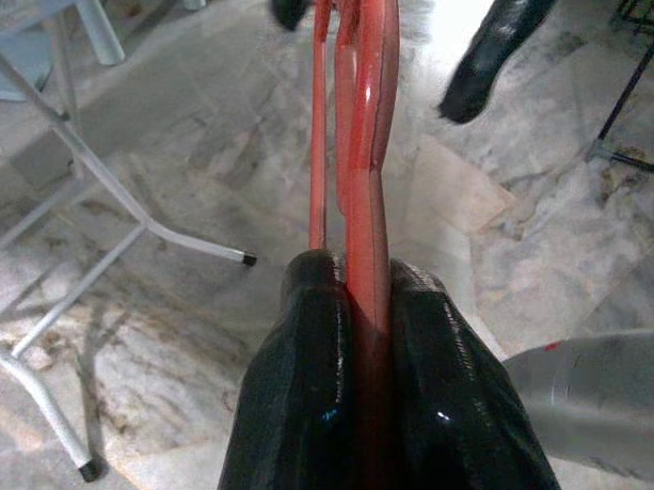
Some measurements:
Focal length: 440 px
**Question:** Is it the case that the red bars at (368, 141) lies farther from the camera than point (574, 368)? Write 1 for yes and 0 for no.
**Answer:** 0

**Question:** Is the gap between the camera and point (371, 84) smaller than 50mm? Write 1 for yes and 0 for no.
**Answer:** 0

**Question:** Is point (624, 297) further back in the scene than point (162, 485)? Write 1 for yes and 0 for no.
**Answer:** 1

